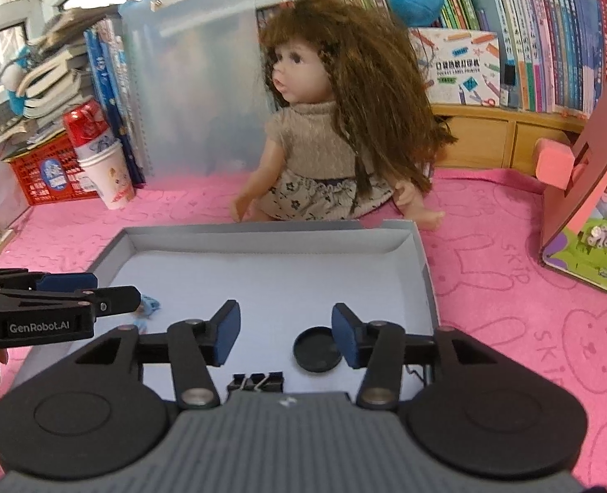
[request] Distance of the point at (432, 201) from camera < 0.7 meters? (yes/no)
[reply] Yes.
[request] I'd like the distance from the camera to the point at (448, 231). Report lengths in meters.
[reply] About 0.285 meters.
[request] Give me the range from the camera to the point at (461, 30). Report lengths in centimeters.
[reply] About 26.3 centimeters.
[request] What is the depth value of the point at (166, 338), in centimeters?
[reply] About 8.3 centimeters.
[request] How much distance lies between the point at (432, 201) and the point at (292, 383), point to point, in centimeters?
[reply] About 25.0 centimeters.
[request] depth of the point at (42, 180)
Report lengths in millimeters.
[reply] About 504 millimeters.
